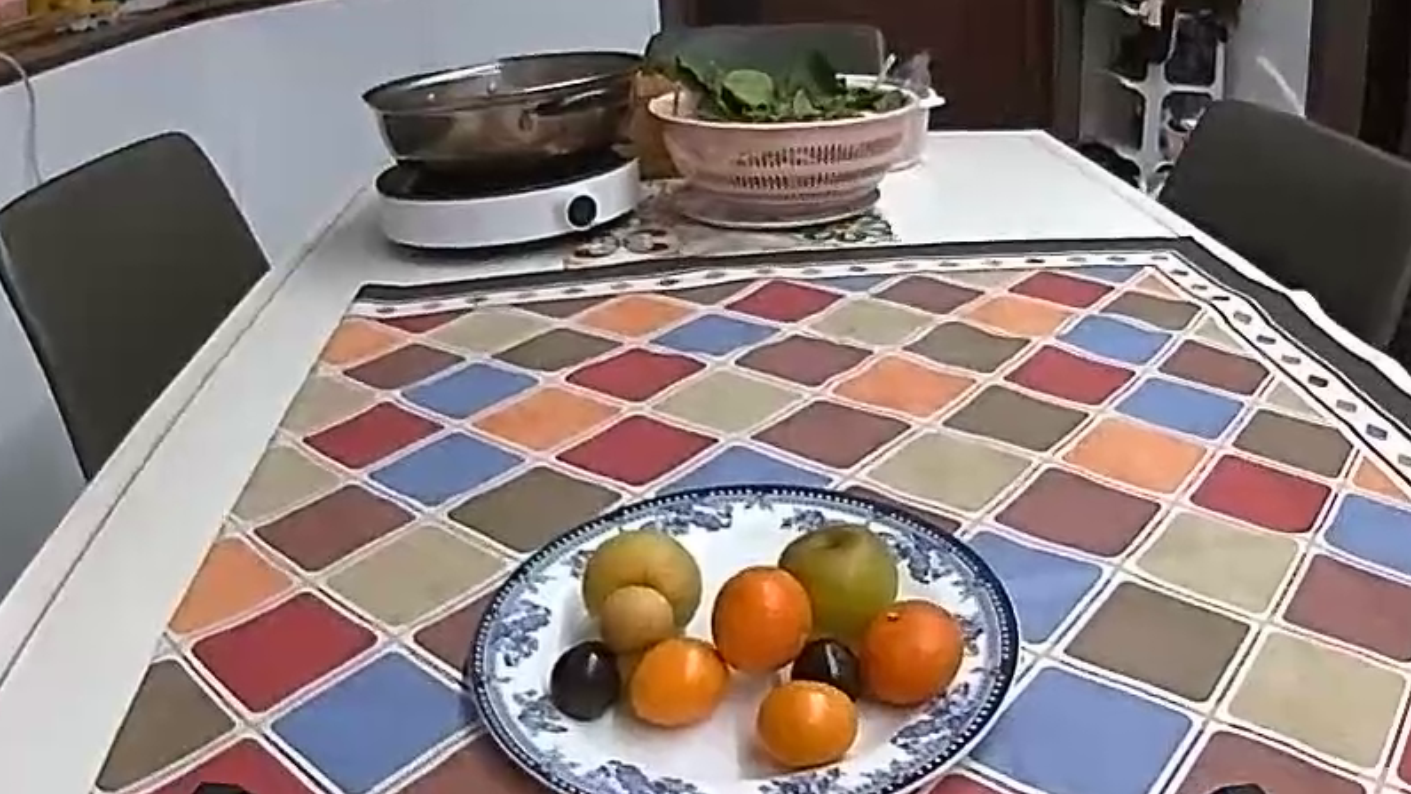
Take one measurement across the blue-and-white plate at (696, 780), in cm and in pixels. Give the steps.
Actual size: about 21.5 cm
Edge pixels: (471, 658), (1016, 658)
Apparent size = 1016 - 471 = 545 px
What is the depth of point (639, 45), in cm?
197.7
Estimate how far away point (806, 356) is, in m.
0.703
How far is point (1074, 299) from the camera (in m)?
0.782
